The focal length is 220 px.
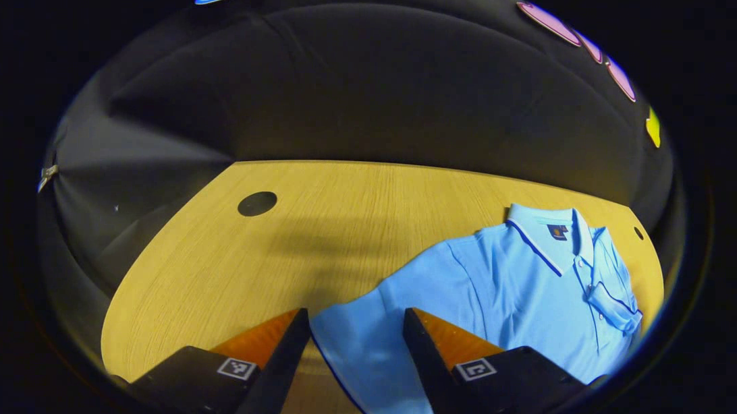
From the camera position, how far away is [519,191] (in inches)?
11.19

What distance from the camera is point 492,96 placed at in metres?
0.19

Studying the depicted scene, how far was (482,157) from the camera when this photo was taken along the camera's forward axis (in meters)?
0.28

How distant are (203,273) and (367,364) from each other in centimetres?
16.9

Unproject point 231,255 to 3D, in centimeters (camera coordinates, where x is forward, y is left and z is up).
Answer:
(17.4, 13.1, -5.1)

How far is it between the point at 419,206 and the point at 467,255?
86mm

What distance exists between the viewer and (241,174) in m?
0.28

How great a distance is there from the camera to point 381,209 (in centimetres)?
24.2

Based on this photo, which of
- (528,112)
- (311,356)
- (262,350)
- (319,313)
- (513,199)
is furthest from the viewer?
(513,199)

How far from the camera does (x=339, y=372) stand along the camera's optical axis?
0.10m

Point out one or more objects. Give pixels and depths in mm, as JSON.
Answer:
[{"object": "creased black cloth wall", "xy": [366, 104], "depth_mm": 231}, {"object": "sleeve", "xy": [359, 353], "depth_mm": 118}]

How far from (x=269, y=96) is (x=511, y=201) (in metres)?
0.36

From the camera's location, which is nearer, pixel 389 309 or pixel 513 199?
pixel 389 309

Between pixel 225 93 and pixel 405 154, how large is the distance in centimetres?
26.9

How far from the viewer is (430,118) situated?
24.0 cm

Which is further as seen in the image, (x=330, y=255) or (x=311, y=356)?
(x=330, y=255)

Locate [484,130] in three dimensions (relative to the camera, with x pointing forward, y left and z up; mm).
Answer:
(242, -152, 117)

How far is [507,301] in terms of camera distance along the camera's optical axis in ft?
0.47
